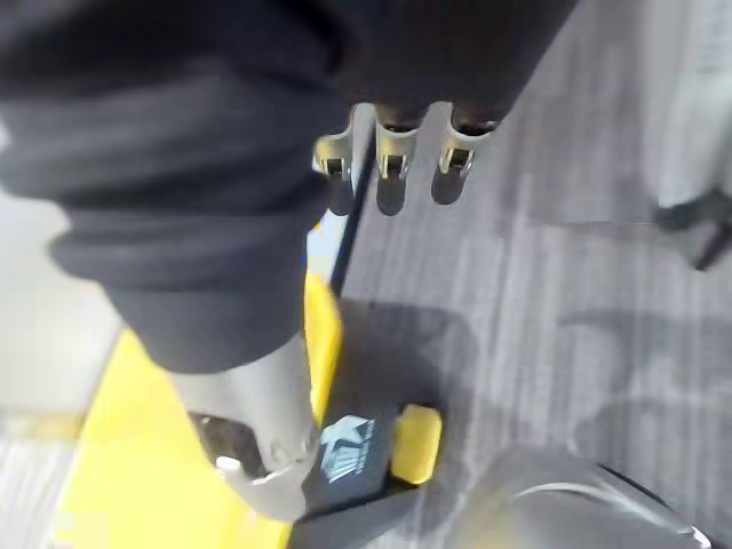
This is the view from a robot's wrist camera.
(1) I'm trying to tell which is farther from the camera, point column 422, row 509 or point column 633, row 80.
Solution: Point column 633, row 80
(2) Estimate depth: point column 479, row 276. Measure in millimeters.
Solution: Roughly 678 mm
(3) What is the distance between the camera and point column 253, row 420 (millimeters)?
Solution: Roughly 68 mm
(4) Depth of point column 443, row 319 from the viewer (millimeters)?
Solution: Roughly 686 mm
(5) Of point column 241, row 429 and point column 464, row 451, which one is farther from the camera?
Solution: Point column 464, row 451
